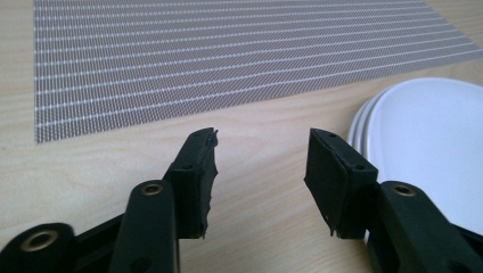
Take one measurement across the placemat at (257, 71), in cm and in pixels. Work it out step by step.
Physical size ≈ 31.7 cm
Endpoints: (35, 71), (410, 71)
Size in pixels = 410 − 35 = 375 px
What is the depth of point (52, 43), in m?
0.177
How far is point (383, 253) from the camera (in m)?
0.066
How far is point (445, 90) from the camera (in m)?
0.198
